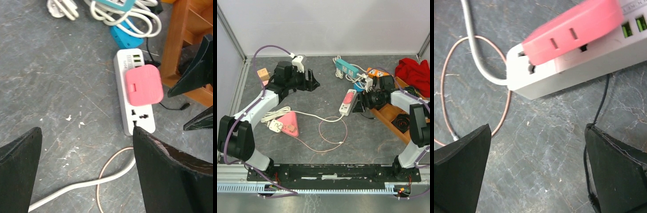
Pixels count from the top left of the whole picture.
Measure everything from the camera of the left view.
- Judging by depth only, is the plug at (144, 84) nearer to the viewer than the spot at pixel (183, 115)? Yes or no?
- yes
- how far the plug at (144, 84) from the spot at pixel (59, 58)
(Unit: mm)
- 153mm
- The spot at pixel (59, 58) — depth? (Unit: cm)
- 33.2cm
